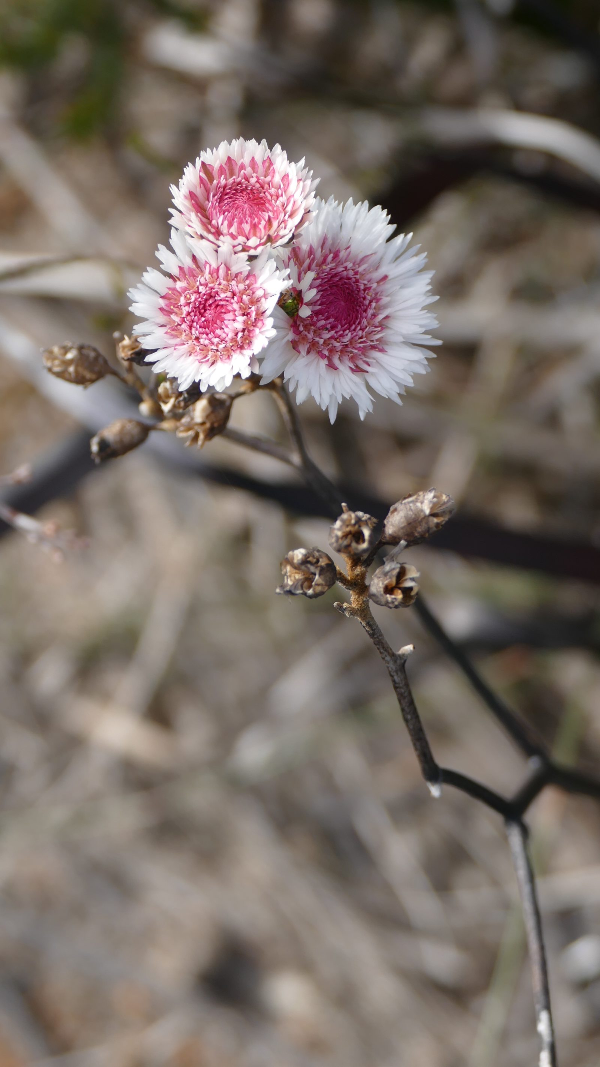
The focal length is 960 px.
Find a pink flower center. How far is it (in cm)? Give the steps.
Position in the image: (340, 312)
Edges: (338, 250), (351, 369)
Span in the image = √((351 - 338)² + (369 - 250)²) = 120 px
Actual span ≈ 1.1 cm
Distance = focal length · actual span / span in the image = 960 · 1.1 / 120 = 8.8 cm
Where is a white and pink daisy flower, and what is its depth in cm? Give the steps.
Position in the image: (351, 311)
Edges: (332, 419), (363, 202)
Span in the image = √((363 - 332)² + (419 - 202)²) = 219 px
Actual span ≈ 2.0 cm
Distance = focal length · actual span / span in the image = 960 · 2.0 / 219 = 8.8 cm
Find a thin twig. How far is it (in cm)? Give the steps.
Position in the image: (402, 698)
Edges: (366, 600), (438, 794)
Span in the image = √((438 - 366)² + (794 - 600)²) = 207 px
Actual span ≈ 1.8 cm
Distance = focal length · actual span / span in the image = 960 · 1.8 / 207 = 8.3 cm
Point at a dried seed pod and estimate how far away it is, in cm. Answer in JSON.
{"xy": [76, 363], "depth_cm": 9.3}
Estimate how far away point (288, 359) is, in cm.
8.5
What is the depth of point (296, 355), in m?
0.086
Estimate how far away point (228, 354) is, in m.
0.082
